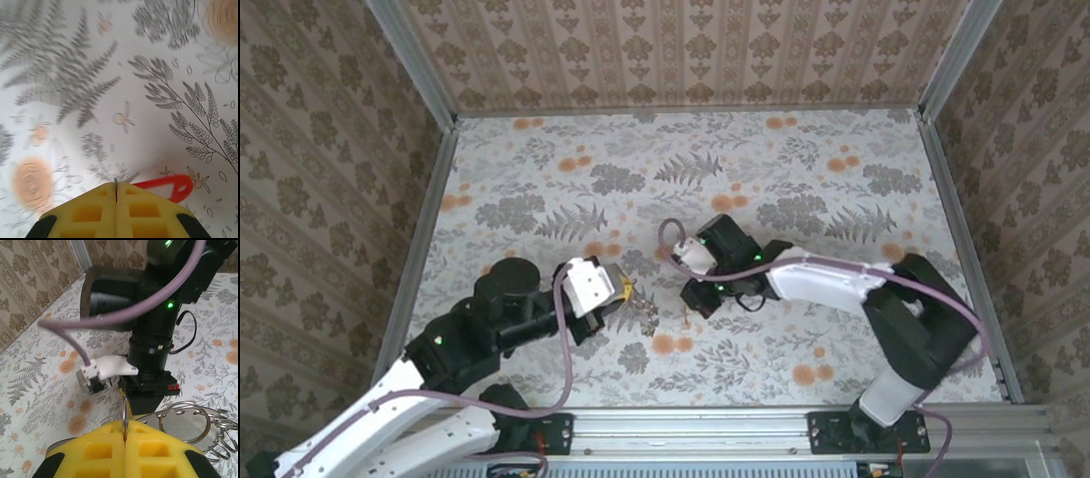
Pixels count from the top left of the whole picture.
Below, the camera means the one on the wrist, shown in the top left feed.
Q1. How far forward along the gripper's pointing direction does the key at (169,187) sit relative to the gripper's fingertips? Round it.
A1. 1 inch.

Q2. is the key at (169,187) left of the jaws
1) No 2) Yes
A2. 1

